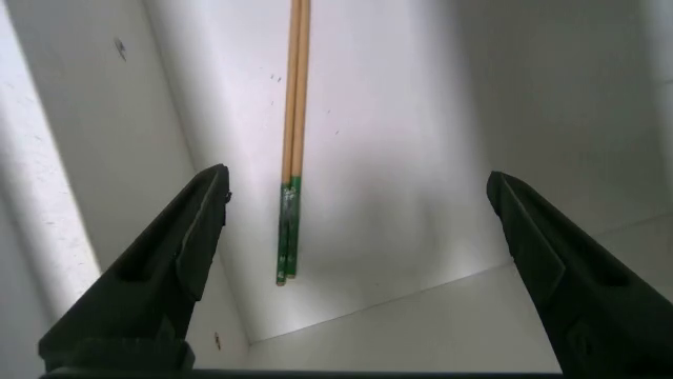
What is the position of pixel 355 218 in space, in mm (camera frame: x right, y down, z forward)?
(16, 22, 254)

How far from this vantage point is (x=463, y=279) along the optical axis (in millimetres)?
265

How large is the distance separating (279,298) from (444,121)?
7.06 inches

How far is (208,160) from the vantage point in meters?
0.242

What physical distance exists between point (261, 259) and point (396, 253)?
0.102 m

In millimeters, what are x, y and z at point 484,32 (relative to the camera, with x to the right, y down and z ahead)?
(109, -114, 247)

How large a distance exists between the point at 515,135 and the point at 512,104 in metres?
0.023

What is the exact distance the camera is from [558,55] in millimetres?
252

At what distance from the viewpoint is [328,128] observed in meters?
0.246

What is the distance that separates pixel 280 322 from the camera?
25.7 cm

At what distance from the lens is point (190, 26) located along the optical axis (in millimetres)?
232

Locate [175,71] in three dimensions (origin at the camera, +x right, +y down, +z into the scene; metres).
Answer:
(-0.110, -0.081, 0.234)

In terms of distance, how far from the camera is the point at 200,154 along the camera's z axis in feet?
0.791

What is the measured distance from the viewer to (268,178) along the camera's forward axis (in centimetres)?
24.6

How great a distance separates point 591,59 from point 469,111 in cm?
10.1

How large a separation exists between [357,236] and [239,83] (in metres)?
0.138

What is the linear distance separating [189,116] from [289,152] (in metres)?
0.074

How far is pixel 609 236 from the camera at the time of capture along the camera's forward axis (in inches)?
10.35
